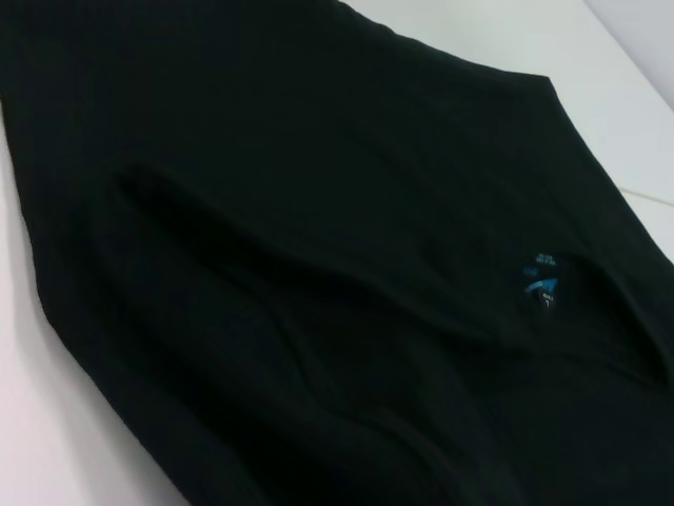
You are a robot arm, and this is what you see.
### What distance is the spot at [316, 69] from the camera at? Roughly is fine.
40 centimetres.

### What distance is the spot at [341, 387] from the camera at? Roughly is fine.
25 centimetres.

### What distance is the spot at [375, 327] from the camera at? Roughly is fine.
29 centimetres.

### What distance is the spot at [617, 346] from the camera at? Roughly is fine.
40 centimetres.

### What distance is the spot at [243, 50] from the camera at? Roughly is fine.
37 centimetres.

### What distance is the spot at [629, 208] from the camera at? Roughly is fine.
56 centimetres.

